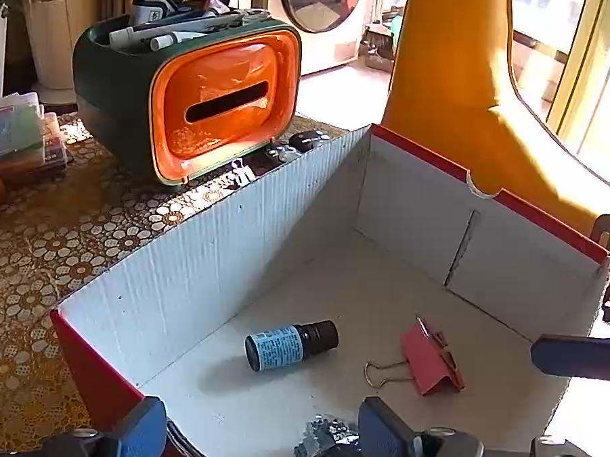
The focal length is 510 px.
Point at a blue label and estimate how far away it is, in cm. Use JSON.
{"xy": [290, 347], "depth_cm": 32.6}
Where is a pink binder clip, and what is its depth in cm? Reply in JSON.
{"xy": [428, 360], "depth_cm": 32.8}
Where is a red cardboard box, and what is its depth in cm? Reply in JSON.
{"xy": [202, 269], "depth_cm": 30.9}
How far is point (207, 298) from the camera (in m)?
0.330
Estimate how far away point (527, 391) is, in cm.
33.4
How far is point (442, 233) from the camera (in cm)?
37.9
